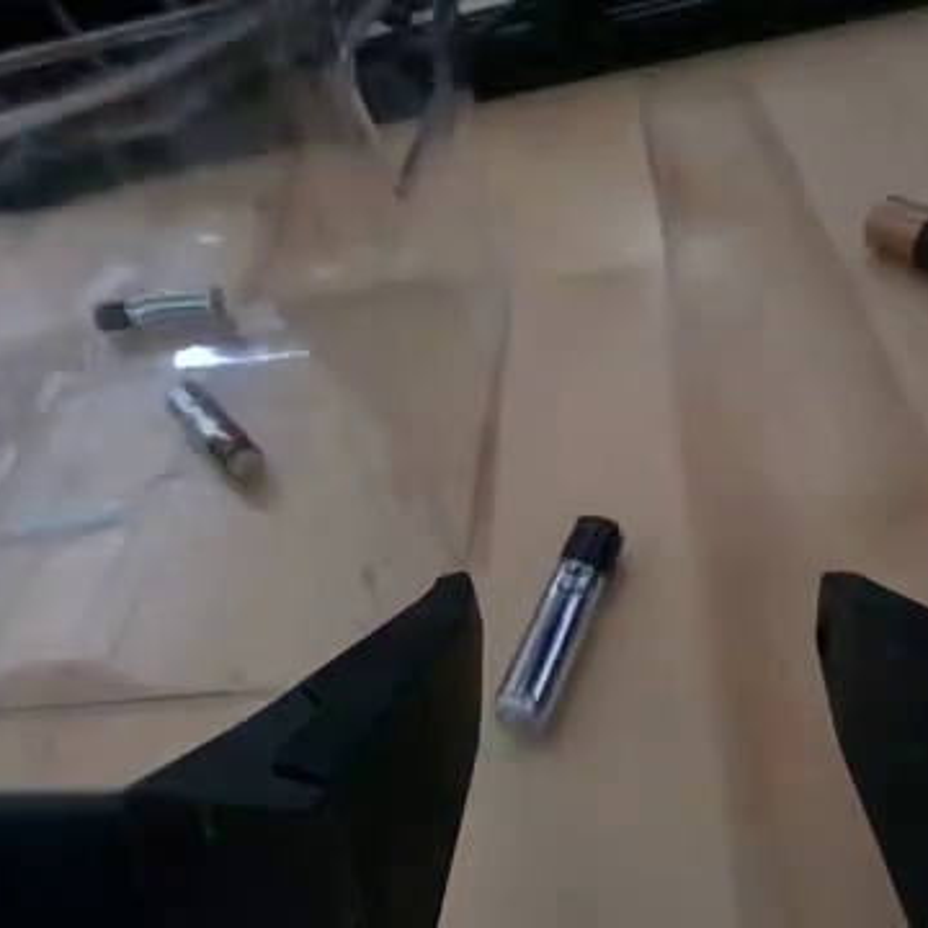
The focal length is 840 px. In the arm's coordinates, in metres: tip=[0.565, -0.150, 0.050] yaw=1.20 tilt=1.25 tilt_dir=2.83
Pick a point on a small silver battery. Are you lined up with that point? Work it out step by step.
Small silver battery: at (537, 674)
Where the gripper would land if it went straight down: (667, 769)
Error right in the picture ≈ -0.020 m
Error up in the picture ≈ 0.017 m
Picture right, in the arm's axes = (cos(yaw), sin(yaw)) = (cos(1.20), sin(1.20)) = (0.362, 0.932)
Picture up, in the arm's axes = (-sin(yaw), cos(yaw)) = (-0.932, 0.362)
Move = error right * picture right + error up * picture up = -0.020 * (0.362, 0.932) + 0.017 * (-0.932, 0.362) = (-0.023, -0.012) m
New position = tip + move = (0.565, -0.150) + (-0.023, -0.012) = (0.542, -0.162) m
Length of the move = sqrt((-0.023)^2 + (-0.012)^2) = 0.026 m
Lined up (within 0.02 m)? 0.026 >= 0.02, so no
